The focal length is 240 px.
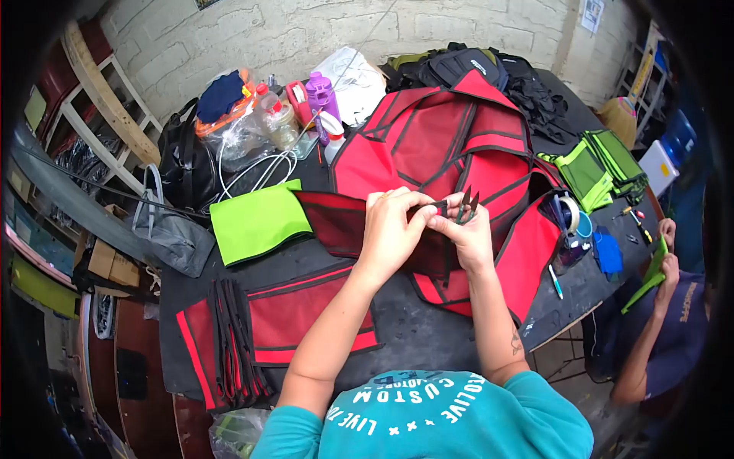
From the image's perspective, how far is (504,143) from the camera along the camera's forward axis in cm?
41.1

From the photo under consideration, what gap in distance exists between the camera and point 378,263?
26.1 centimetres

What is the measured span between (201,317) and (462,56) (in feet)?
3.307

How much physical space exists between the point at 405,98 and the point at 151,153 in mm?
975

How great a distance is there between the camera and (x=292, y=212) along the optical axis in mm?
553

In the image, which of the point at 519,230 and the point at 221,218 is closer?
the point at 519,230

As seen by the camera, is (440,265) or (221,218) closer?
(440,265)

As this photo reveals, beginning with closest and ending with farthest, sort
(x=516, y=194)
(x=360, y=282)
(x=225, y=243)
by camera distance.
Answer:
1. (x=360, y=282)
2. (x=516, y=194)
3. (x=225, y=243)

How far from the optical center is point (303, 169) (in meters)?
0.665

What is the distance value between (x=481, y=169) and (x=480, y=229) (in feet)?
0.855

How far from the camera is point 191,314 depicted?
44.0cm

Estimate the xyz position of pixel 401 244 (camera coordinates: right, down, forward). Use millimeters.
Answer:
(43, 18, 259)

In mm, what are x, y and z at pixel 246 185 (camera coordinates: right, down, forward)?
(-365, -135, 668)

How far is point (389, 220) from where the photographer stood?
26.1 cm

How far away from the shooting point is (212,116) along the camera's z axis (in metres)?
0.498

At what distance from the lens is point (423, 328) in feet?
1.448

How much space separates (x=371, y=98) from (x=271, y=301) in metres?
0.655

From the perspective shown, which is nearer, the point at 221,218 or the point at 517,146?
the point at 517,146

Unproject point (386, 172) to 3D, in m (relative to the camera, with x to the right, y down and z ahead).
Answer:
(0.054, -0.125, 0.516)

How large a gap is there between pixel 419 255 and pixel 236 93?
630 millimetres

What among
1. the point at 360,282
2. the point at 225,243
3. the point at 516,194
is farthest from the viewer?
the point at 225,243

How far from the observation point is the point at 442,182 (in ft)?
1.507

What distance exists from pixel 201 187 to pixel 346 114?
0.496m
